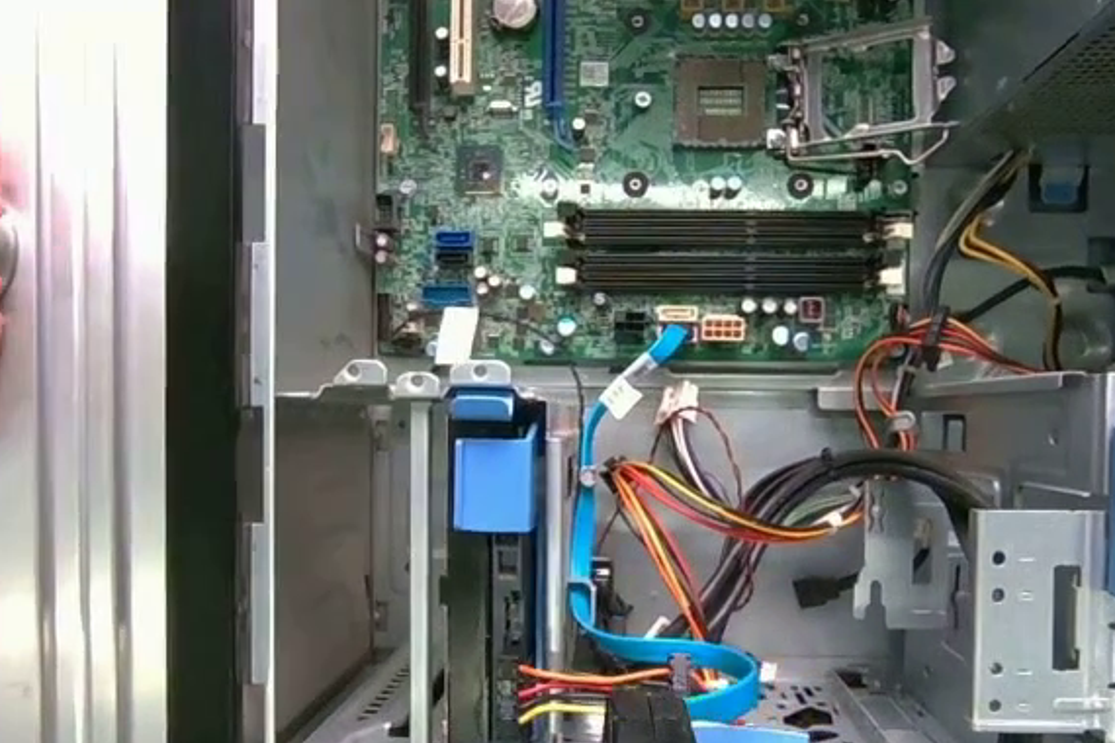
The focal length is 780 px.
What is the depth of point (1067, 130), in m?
0.312
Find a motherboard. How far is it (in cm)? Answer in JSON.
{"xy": [638, 139], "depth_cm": 35.4}
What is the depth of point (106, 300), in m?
0.386
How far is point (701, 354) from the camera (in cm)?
35.5
